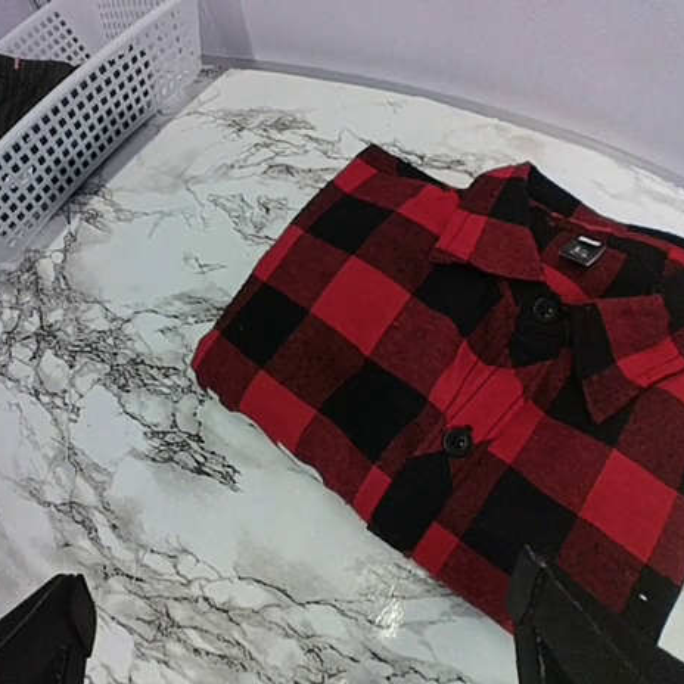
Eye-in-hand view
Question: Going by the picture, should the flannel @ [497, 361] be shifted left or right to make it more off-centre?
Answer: right

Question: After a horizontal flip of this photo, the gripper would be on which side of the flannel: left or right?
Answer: right

